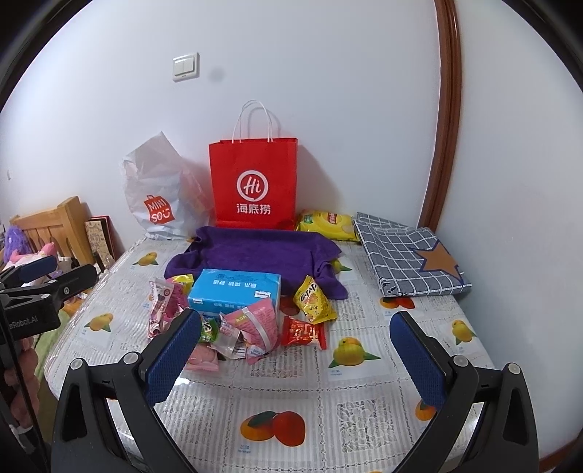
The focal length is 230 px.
Question: If someone who confuses left with right were asked to point at the object on the left here, which would they point at, the blue tissue pack or the yellow snack packet @ (310,299)?
Answer: the yellow snack packet

Question: After rotating the image a quarter turn to the right, would the green packet @ (209,332) sit below or above the red snack wrapper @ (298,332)?
Answer: above

Question: A mislabeled point sits on the yellow snack packet @ (310,299) although it was supposed to mark the blue tissue pack. Is the mistake an offset to the right or left?
Answer: right

Question: In a copy of this image mirrored left-to-right, is the red snack wrapper to the right or left of the green packet @ (209,332)?
Answer: left

